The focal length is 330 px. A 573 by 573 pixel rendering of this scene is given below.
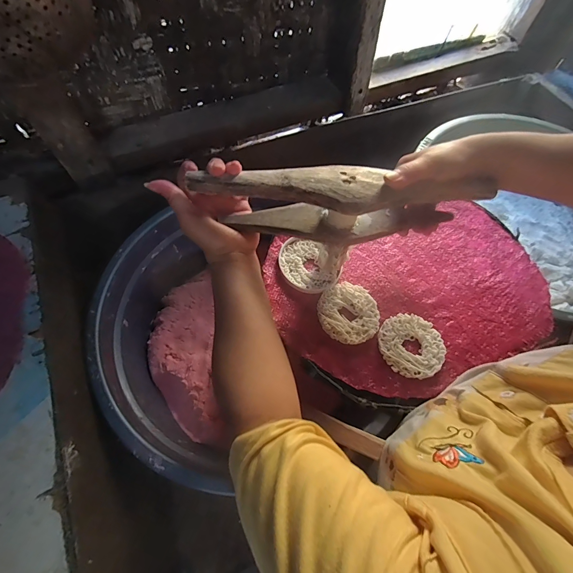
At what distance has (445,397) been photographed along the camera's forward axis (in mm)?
333

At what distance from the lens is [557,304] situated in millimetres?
566

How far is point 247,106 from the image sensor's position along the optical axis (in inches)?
24.81

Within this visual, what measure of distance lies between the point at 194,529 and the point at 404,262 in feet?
1.571

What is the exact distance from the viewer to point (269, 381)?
0.298 metres

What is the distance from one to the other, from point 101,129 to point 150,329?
0.388m

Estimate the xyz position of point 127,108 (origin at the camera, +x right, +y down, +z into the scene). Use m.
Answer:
(-0.293, -0.328, 0.603)

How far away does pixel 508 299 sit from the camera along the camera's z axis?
42.9cm

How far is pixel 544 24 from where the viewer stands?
723 mm

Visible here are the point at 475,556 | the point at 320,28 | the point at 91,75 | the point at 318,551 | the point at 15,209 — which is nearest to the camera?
the point at 475,556

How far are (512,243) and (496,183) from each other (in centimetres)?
16.2

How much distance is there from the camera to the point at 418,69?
0.704 m

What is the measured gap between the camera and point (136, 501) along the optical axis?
0.374 meters

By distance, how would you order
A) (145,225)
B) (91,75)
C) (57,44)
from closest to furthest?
1. (57,44)
2. (145,225)
3. (91,75)

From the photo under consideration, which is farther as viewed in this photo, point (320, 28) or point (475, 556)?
point (320, 28)

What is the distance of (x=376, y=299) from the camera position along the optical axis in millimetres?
433

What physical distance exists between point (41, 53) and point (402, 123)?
22.35 inches

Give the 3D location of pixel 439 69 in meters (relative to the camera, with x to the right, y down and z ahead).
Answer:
(0.335, -0.473, 0.713)

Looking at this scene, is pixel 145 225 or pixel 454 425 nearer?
pixel 454 425

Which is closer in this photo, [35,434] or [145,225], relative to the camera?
[35,434]

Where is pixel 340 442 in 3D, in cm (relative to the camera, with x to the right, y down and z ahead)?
(5.8, 16.9, 35.4)

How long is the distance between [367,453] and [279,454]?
138mm

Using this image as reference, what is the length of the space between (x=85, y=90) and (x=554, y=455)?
2.493 ft
